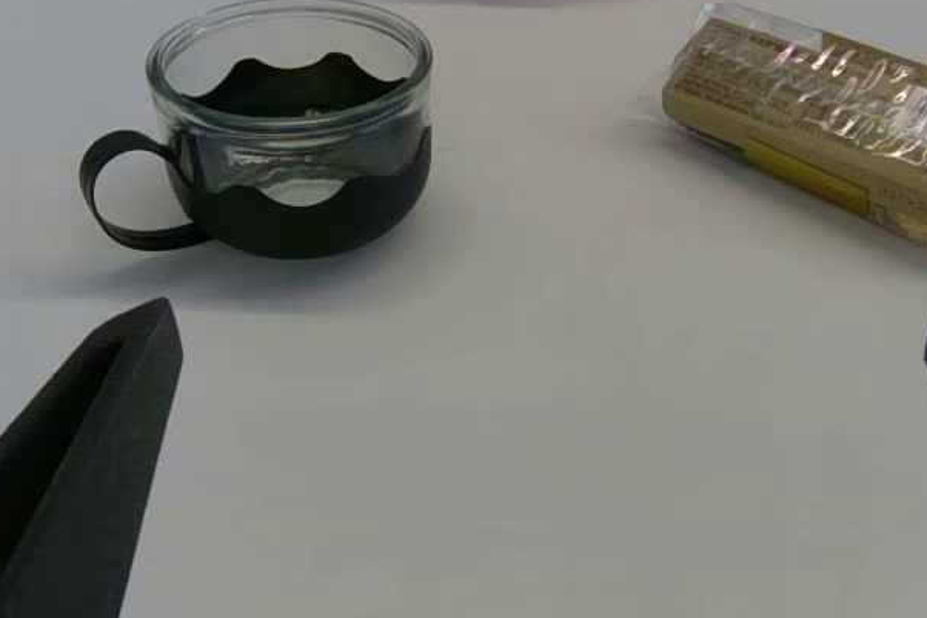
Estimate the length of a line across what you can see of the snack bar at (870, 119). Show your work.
True size ≈ 4.9 cm
Opposite edges: (839, 207), (893, 55)
Size in pixels = √((893 − 839)² + (207 − 55)²) = 161 px
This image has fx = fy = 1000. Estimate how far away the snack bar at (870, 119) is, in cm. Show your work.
Depth = focal length × true size / size in pixels = 1000 × 4.9 / 161 = 30.4 cm
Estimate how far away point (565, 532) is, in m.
0.22
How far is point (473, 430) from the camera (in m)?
0.24
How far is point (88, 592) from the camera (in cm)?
9.1
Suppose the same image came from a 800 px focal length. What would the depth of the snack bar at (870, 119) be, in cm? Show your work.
Depth = focal length × true size / size in pixels = 800 × 4.9 / 161 = 24.3 cm
